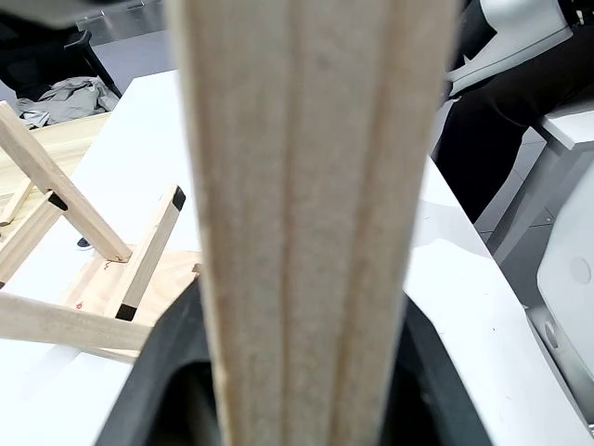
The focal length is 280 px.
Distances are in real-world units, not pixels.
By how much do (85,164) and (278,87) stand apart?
77.8 centimetres

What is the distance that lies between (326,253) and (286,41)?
3.0 centimetres

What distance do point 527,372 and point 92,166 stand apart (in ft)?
2.684

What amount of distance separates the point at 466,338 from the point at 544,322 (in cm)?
8.5

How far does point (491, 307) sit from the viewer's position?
1.035ft

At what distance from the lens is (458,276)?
344 millimetres

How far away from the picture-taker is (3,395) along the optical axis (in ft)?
1.086

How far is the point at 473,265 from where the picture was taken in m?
0.350

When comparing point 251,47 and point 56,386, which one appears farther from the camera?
point 56,386

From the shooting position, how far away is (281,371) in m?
0.053

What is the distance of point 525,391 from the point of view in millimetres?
263

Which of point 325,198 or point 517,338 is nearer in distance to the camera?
point 325,198

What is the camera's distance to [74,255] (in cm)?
46.2

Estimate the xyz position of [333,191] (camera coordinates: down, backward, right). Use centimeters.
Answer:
(-0.6, -4.2, 0.6)

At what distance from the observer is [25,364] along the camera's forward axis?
0.353 meters

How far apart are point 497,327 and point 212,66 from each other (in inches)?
14.57

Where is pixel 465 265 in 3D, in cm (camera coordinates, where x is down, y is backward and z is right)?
(4.2, -35.2, 21.3)

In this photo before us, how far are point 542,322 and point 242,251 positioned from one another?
0.384 meters

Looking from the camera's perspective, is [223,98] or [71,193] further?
[71,193]

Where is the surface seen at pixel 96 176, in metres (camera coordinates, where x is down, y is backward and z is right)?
(-0.118, -0.603, -0.426)

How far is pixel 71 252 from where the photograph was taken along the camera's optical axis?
46.6 centimetres
